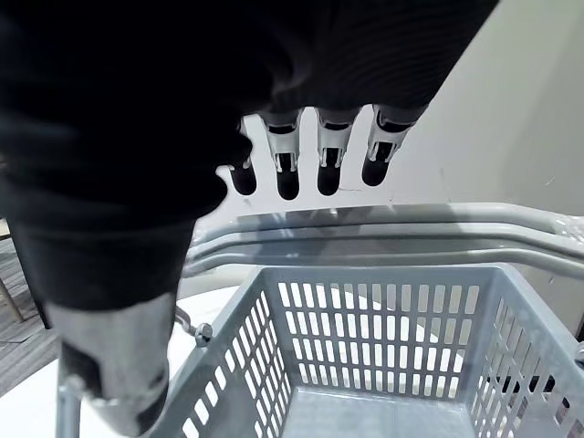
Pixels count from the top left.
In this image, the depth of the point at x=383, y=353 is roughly 0.297 metres.
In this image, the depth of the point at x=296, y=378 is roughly 0.348 metres.
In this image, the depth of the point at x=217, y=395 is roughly 0.237 metres.
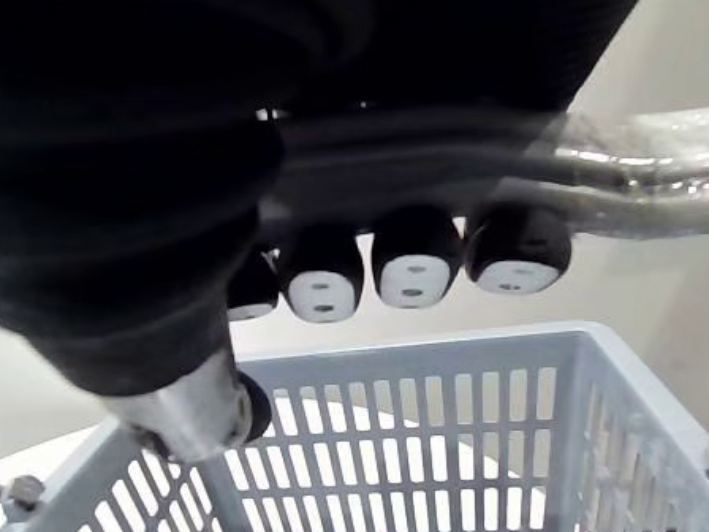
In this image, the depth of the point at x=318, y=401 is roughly 0.270 metres.
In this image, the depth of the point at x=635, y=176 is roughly 0.084 metres.
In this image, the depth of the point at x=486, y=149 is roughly 0.085 metres.
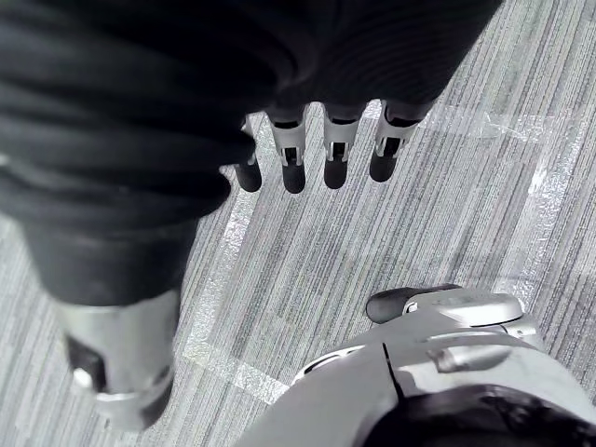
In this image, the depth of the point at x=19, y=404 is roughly 0.843 metres.
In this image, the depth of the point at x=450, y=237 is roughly 0.522 metres.
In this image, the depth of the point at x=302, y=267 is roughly 0.580 metres.
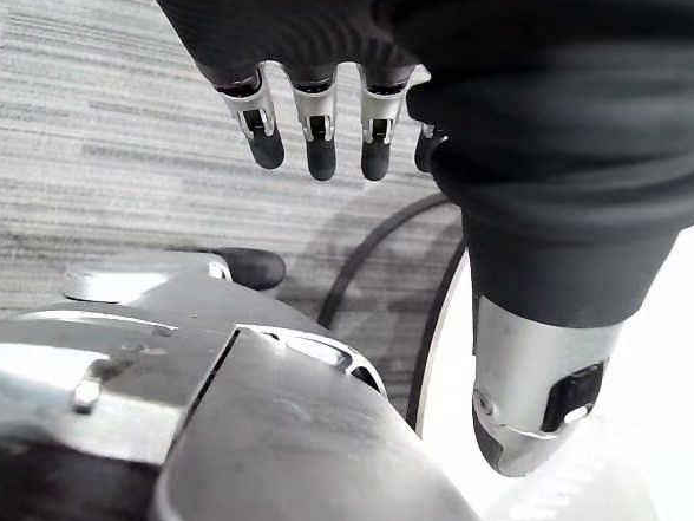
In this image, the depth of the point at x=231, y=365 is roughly 0.142 metres.
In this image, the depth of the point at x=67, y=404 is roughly 0.102 metres.
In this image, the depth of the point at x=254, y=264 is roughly 0.571 metres.
